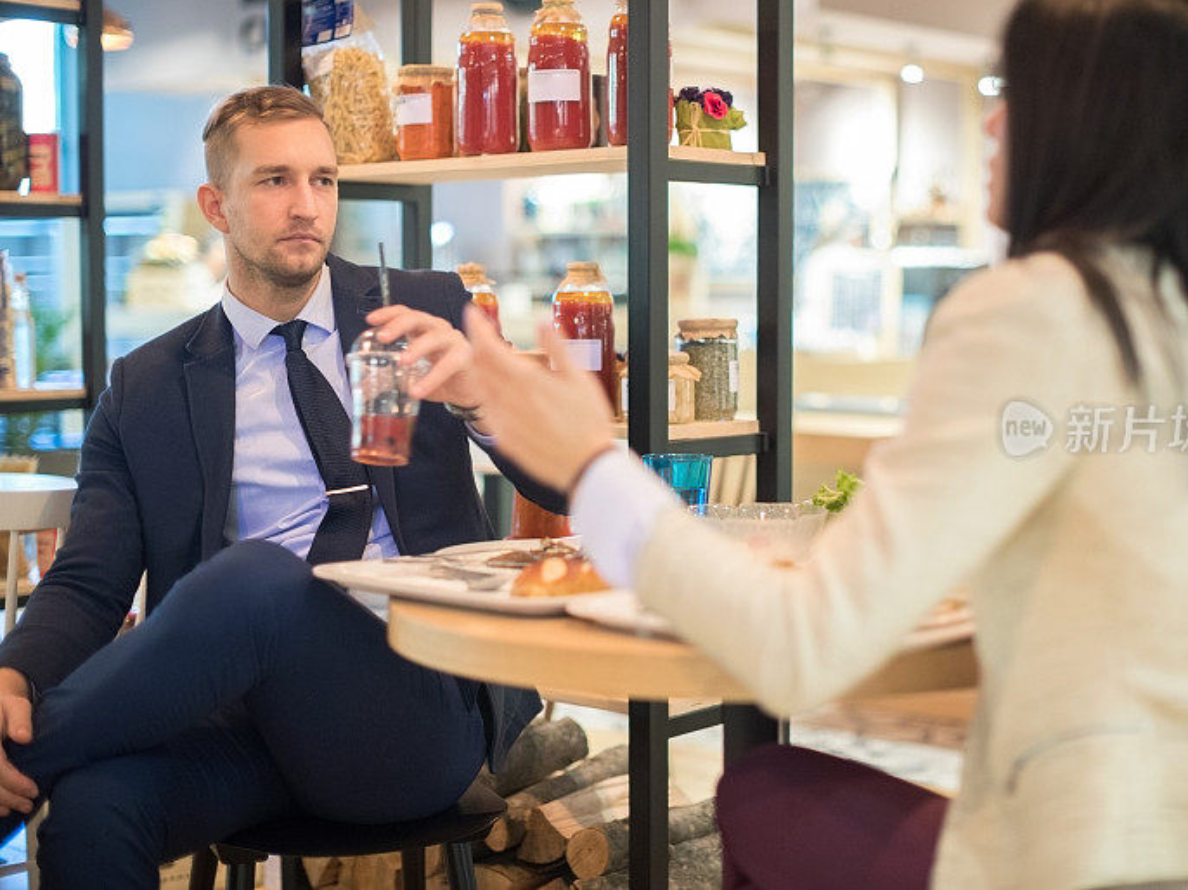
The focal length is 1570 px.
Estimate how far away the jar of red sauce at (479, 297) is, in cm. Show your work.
Opposite edges: (465, 263), (500, 332)
Real size ≈ 15.4 cm
Size in pixels = √((500 − 465)² + (332 − 263)²) = 77 px
Depth = focal length × real size ÷ size in pixels = 1570 × 15.4 ÷ 77 = 314.0 cm
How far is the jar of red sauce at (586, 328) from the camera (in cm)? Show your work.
Opposite edges: (598, 264), (609, 404)
Real size ≈ 25.5 cm
Size in pixels = √((609 − 598)² + (404 − 264)²) = 140 px
Depth = focal length × real size ÷ size in pixels = 1570 × 25.5 ÷ 140 = 286.0 cm
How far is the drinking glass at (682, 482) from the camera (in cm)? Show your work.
Opposite edges: (642, 459), (712, 459)
Real size ≈ 10.1 cm
Size in pixels = 712 − 642 = 70 px
Depth = focal length × real size ÷ size in pixels = 1570 × 10.1 ÷ 70 = 226.5 cm
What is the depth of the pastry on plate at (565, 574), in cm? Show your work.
Opposite edges: (511, 588), (608, 585)
Real size ≈ 9.7 cm
Size in pixels = √((608 − 511)² + (588 − 585)²) = 97 px
Depth = focal length × real size ÷ size in pixels = 1570 × 9.7 ÷ 97 = 157.0 cm
